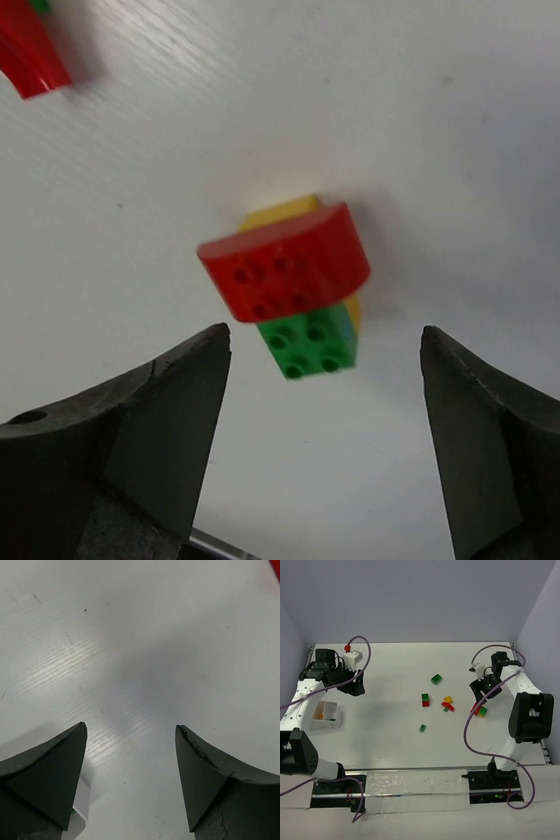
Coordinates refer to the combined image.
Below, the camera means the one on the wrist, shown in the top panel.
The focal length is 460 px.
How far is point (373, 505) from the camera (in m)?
0.305
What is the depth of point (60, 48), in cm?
16.7
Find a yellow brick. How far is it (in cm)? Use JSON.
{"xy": [283, 213], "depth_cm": 18.7}
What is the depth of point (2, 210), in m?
0.209
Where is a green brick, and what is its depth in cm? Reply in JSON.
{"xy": [309, 341], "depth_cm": 17.8}
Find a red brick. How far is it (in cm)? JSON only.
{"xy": [286, 271], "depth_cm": 16.5}
